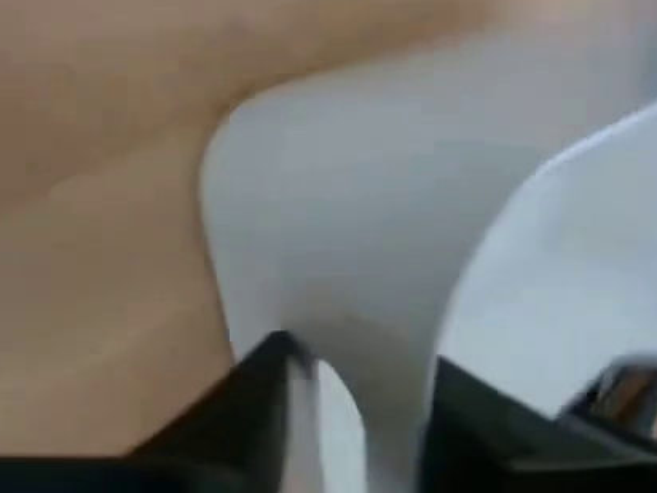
The spot at pixel 50,487 or the spot at pixel 59,55: which one is nearer the camera?

The spot at pixel 50,487.

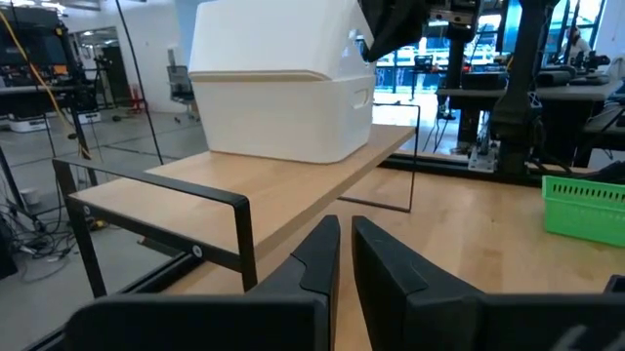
The spot at pixel 247,253 or the spot at pixel 298,35: which one is nearer the camera?

The spot at pixel 247,253.

